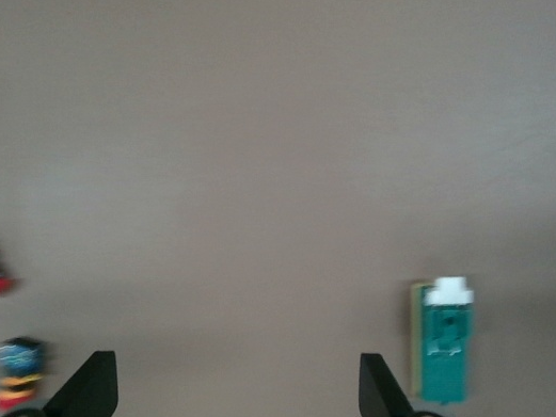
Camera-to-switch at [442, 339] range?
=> Somewhere near 41.6 cm.
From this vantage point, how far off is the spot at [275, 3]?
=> I'd say 46.7 cm.
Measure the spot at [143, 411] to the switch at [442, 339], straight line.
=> 34.4 cm
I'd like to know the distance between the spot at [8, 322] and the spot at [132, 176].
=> It comes to 23.6 cm.
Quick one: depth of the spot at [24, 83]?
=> 48.5 cm.
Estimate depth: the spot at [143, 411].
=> It's 47.1 cm away.
